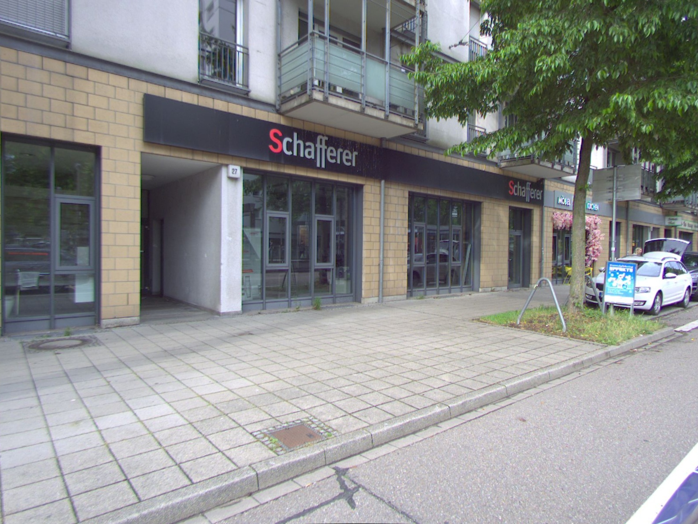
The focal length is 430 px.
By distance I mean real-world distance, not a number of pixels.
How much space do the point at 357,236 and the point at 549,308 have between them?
4.93 m

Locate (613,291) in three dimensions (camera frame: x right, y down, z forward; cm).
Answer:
(585, 63, 944)

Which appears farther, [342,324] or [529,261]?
[529,261]

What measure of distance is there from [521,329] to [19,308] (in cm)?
966

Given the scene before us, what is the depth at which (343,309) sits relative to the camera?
997cm

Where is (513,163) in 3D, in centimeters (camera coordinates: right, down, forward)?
(559, -320, 1455)

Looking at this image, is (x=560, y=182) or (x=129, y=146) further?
(x=560, y=182)

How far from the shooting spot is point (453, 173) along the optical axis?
13068 millimetres

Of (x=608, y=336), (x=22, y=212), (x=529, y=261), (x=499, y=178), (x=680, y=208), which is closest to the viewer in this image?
(x=608, y=336)

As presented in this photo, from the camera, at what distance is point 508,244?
1539cm

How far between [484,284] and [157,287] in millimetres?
10298

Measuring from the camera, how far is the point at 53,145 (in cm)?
724

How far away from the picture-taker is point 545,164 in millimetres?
14524

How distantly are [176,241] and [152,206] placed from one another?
2.38 metres

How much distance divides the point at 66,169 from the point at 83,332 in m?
4.54

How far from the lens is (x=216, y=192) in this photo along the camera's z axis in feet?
29.5

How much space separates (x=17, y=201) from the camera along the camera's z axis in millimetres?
9104

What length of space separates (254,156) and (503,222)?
9.69 m

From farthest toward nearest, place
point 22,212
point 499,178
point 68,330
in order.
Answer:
point 499,178
point 22,212
point 68,330

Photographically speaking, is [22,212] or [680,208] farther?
[680,208]

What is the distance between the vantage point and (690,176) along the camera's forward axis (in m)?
20.4

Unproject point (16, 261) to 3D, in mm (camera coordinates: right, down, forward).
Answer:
(-6855, -9, 9109)

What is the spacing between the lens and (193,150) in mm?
8264
